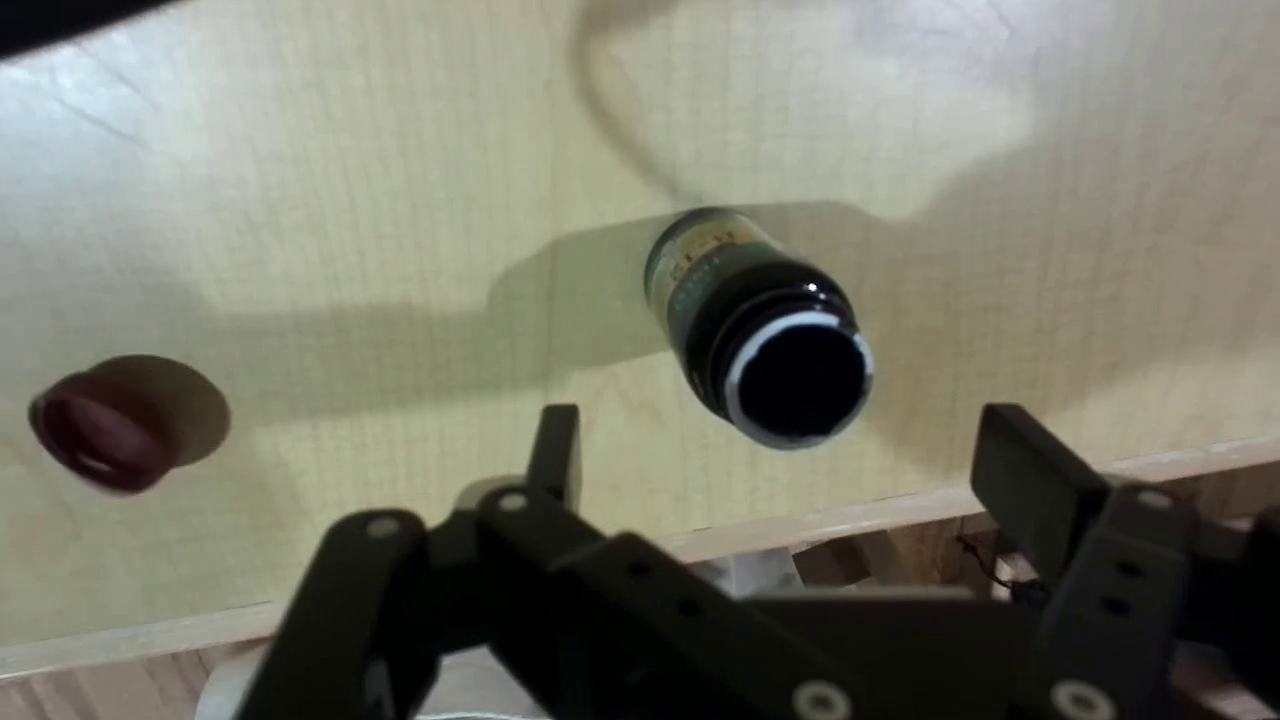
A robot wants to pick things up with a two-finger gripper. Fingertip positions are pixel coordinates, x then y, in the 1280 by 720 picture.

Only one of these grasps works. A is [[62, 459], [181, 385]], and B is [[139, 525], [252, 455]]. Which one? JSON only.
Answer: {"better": "A", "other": "misses"}

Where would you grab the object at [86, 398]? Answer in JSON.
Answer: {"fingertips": [[47, 346], [202, 479]]}

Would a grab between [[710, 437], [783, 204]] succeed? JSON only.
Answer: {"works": true}

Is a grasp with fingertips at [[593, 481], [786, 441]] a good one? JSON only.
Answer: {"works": false, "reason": "slips"}

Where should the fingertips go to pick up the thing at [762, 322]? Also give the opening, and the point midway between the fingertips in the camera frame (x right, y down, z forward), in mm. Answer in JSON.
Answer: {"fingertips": [[661, 402], [855, 247]], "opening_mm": 70, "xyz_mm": [32, -10, 209]}

